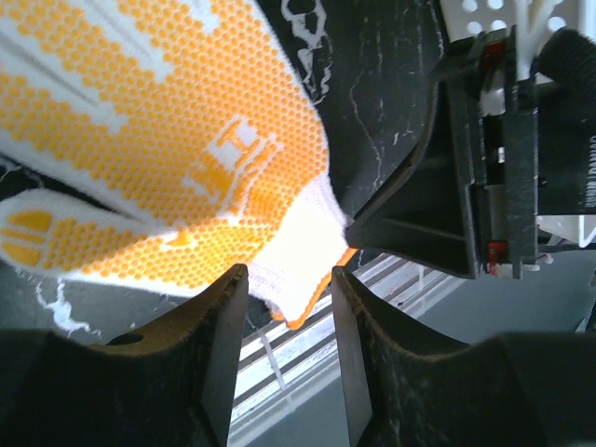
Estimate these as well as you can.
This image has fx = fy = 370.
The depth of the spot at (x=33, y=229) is 5.5 inches.
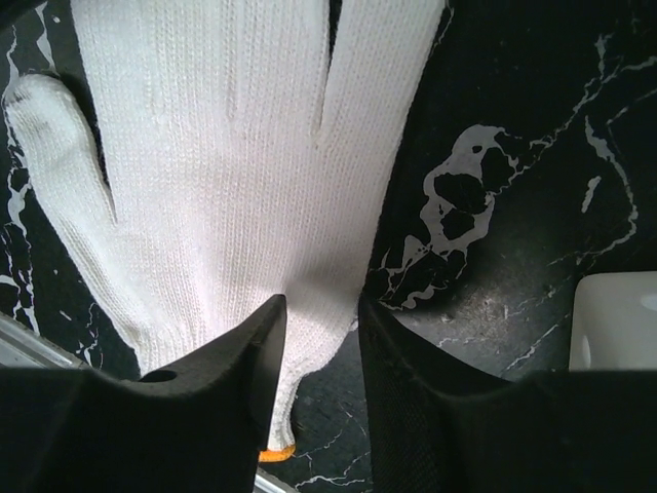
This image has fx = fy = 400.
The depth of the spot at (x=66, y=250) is 7.2 inches.
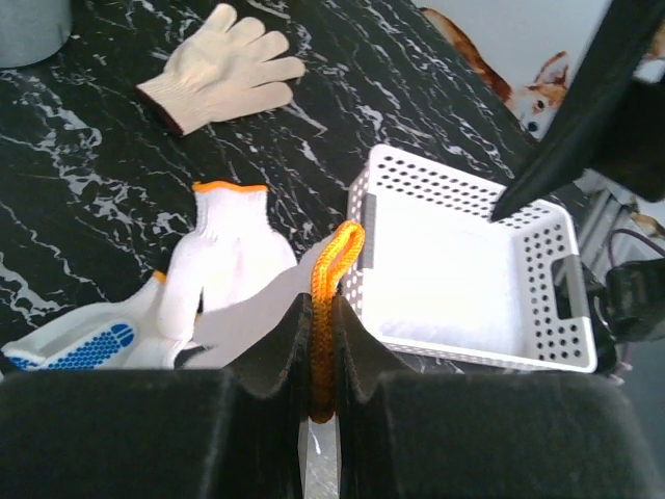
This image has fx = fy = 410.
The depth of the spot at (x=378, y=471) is 1.6 inches.
